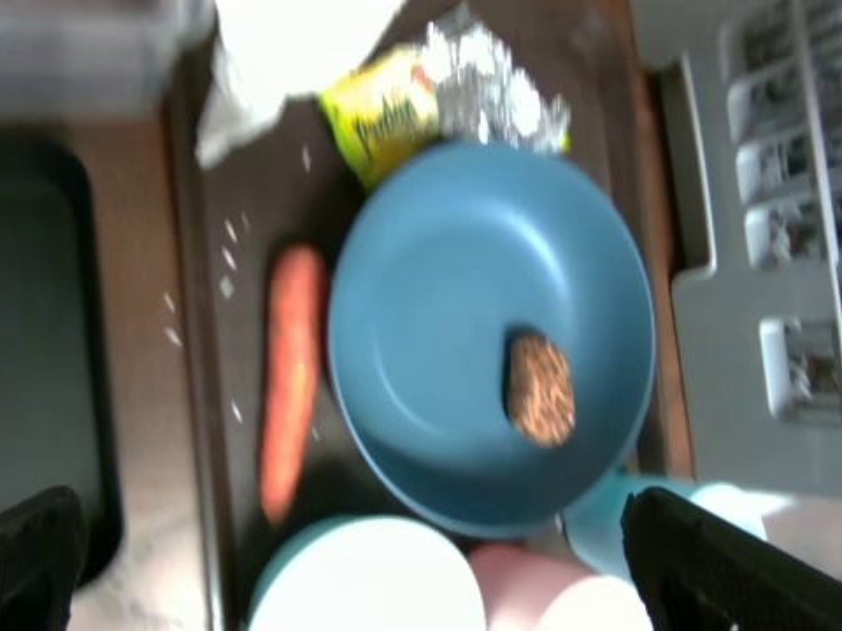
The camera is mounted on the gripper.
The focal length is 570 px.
### Report fingertip-to-carrot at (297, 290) range. No need to be exact. Tell me briefly.
About 192 mm.

### Looking at the image, how far left or right of the fingertips is the dark blue dish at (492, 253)? No need to be exact. Tell me briefly.
Around 81 mm right.

### Are my fingertips within 90 mm of the black tray at (286, 202)?
no

### Tell me whether the jaws would still fall short of the dark blue dish once pushed 400 mm along their axis.
no

